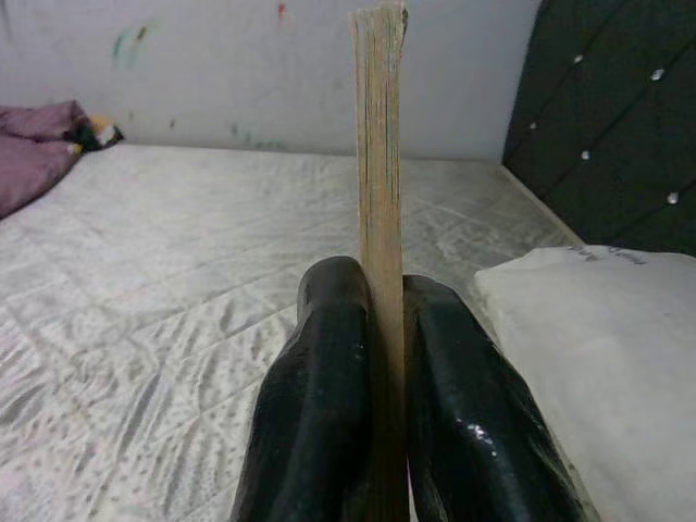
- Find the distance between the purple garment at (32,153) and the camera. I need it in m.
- 1.123 m
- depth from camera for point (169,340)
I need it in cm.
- 63.4 cm
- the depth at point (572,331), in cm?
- 54.7 cm
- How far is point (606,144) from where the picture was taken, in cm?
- 90.9 cm
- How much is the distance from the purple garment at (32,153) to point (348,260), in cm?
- 133.6 cm
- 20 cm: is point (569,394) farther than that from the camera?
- Yes
